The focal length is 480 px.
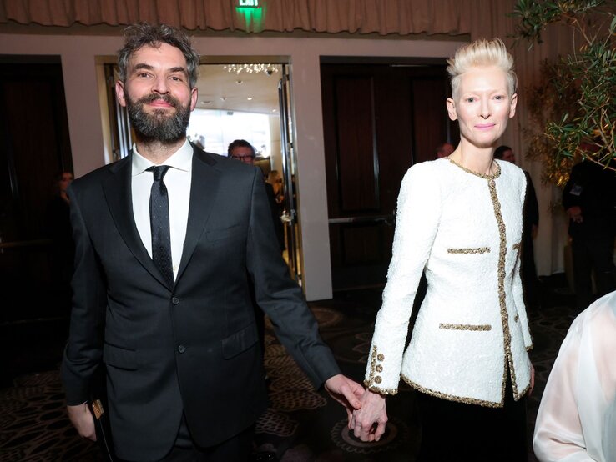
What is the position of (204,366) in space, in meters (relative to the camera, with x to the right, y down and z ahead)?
(-0.28, 0.37, 1.33)

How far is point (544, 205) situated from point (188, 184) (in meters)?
6.18

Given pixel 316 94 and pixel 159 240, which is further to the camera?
pixel 316 94

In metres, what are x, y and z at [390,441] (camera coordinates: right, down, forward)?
(0.45, 1.16, 2.64)

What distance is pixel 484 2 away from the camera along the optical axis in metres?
5.78

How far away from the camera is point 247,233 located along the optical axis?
1415 mm

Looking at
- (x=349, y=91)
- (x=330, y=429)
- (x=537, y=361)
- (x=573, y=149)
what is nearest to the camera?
(x=573, y=149)

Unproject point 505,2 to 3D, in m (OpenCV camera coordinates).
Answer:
(2.40, -2.78, 5.84)

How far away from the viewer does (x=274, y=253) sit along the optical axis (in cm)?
144

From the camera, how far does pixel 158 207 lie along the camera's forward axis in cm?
134

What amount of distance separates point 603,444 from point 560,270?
21.8ft

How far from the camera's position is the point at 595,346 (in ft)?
2.56

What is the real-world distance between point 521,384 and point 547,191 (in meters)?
5.69

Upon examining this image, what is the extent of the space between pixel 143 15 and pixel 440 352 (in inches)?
186

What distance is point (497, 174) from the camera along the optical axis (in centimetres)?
150

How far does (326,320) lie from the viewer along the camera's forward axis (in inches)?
197

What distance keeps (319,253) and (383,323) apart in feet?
14.3

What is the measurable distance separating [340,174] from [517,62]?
2607mm

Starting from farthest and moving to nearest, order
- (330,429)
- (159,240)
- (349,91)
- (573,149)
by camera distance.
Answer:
(349,91) → (330,429) → (573,149) → (159,240)

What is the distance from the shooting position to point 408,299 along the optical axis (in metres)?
1.38

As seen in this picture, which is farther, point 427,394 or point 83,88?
point 83,88

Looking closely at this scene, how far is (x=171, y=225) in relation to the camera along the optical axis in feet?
4.45

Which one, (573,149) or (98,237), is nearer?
(98,237)
